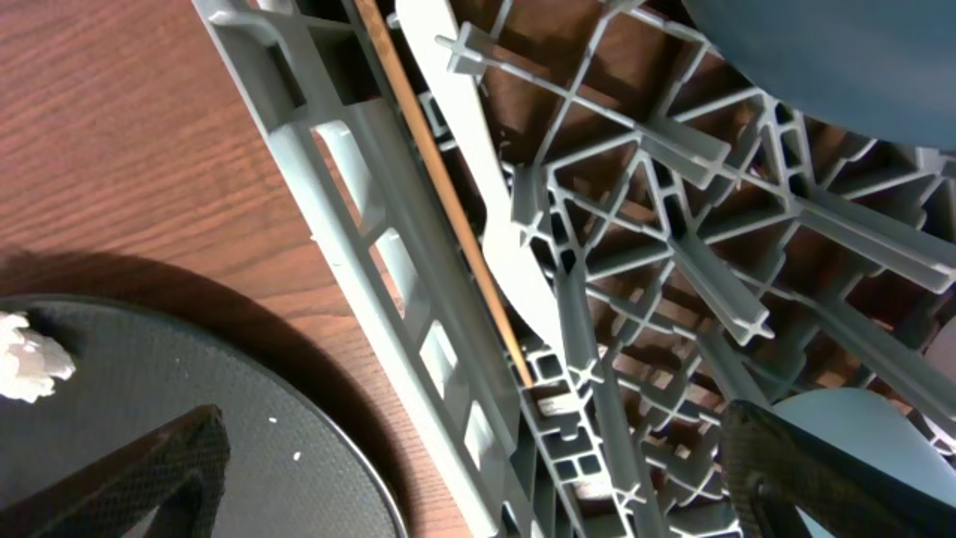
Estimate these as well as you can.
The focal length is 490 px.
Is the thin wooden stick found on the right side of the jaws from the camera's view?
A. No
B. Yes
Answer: A. No
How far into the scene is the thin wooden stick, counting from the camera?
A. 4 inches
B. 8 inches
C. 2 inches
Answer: B. 8 inches
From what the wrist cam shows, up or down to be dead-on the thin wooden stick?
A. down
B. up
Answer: B. up
